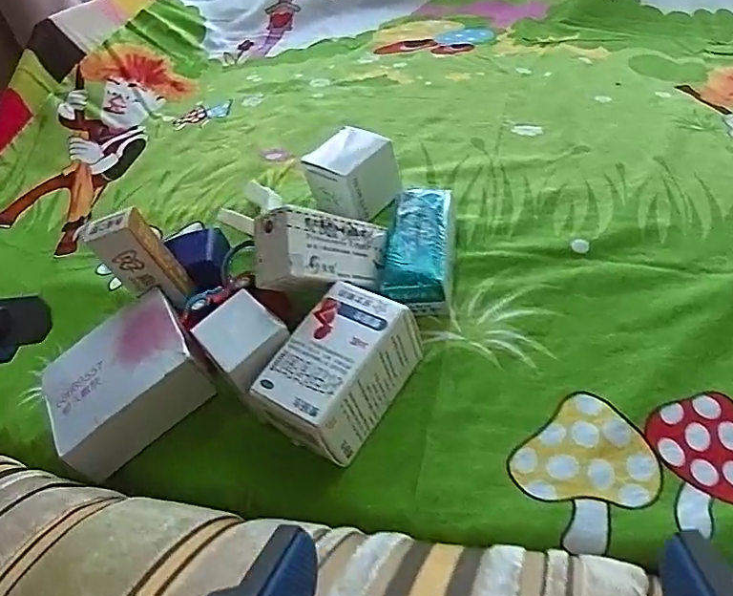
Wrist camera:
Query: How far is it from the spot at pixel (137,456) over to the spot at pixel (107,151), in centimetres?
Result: 33.7 centimetres
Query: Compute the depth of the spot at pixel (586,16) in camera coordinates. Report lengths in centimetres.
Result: 50.2 centimetres
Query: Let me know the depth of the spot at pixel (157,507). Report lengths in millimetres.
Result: 228 millimetres
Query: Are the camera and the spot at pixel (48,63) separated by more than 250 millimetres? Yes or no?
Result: yes
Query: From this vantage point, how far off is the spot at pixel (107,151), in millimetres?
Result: 510 millimetres
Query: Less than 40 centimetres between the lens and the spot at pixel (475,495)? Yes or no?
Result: yes
